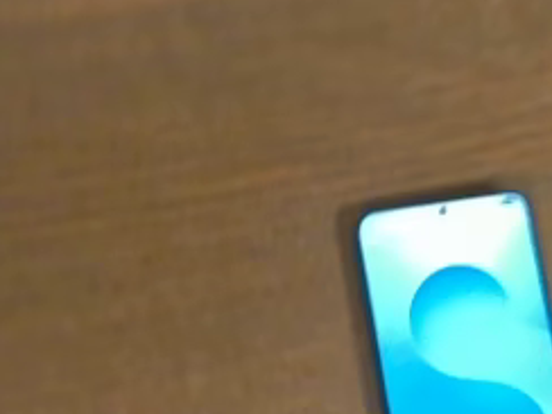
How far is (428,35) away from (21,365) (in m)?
0.216

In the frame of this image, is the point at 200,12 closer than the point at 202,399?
No

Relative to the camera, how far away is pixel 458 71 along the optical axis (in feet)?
1.057

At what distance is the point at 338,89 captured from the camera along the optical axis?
320 mm

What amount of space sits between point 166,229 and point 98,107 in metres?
0.058

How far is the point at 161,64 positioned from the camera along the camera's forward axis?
12.69 inches

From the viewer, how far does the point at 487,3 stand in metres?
0.330

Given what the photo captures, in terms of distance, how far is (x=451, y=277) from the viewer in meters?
0.293

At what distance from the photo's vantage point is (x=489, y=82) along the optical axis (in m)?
0.321

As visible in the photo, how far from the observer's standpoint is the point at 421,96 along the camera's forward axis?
1.049ft

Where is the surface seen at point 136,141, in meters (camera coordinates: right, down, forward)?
(-0.055, -0.026, 0.315)

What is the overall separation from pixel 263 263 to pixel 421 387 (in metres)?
0.081

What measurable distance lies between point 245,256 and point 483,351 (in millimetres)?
104

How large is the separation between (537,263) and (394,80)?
0.101 meters

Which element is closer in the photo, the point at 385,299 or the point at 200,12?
the point at 385,299

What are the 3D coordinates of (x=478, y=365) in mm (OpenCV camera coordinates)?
(82, 64, 286)

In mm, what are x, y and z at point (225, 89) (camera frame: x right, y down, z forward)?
(-20, -49, 320)

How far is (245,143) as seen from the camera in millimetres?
315

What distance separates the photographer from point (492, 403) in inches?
11.12

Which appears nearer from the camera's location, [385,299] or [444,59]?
[385,299]

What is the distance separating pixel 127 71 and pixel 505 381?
0.661ft
